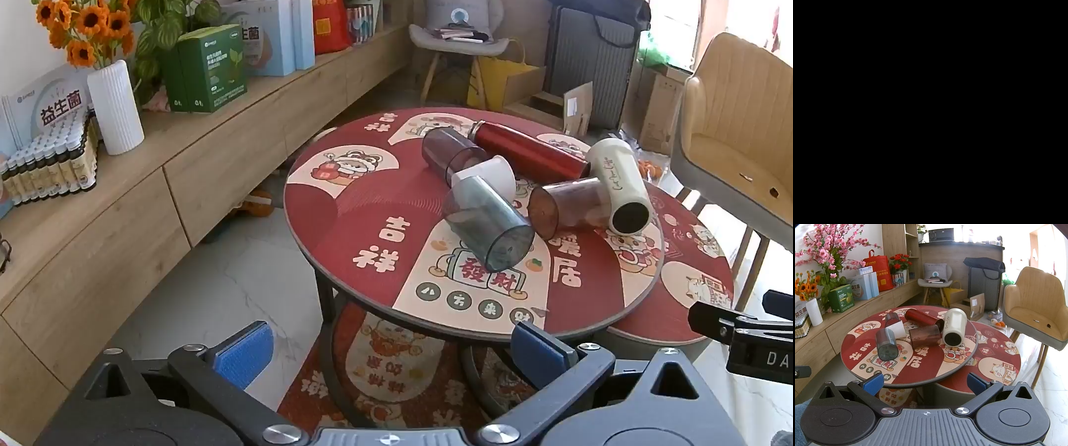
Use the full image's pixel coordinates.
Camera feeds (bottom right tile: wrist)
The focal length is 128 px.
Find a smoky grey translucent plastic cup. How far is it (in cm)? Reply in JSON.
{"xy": [887, 344], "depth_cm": 33.2}
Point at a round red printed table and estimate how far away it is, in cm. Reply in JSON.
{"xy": [928, 369], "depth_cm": 33.4}
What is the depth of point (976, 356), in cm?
44.5
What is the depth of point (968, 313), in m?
1.352
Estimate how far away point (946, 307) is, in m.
1.848
